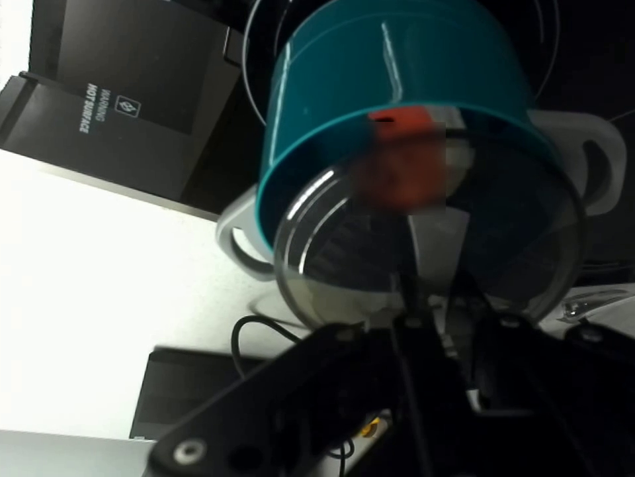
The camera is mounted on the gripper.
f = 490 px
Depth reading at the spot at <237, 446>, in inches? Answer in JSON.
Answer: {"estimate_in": 3.4}
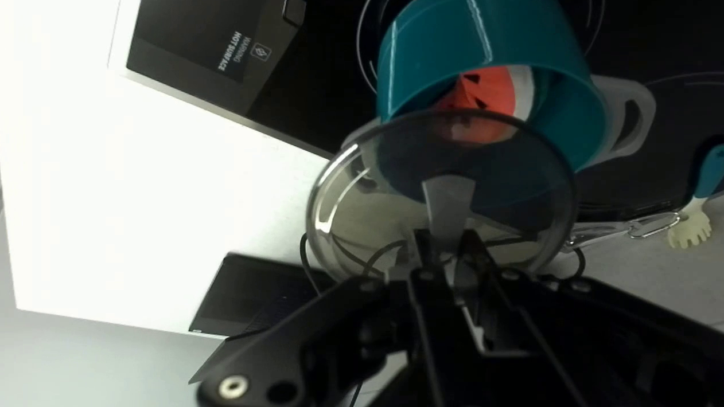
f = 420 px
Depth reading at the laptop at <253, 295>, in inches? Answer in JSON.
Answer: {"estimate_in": 24.8}
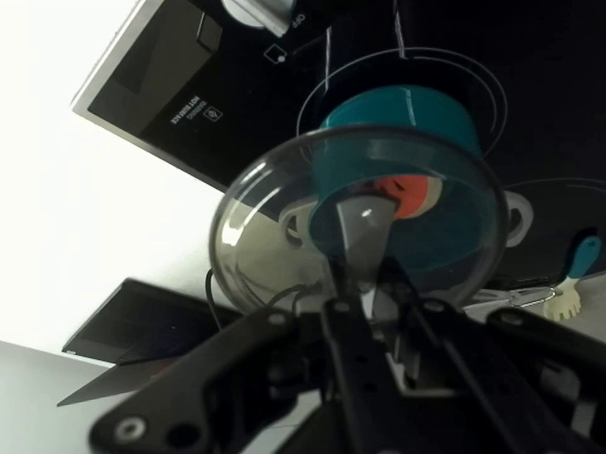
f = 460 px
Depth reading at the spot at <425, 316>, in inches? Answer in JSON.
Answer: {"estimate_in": 4.9}
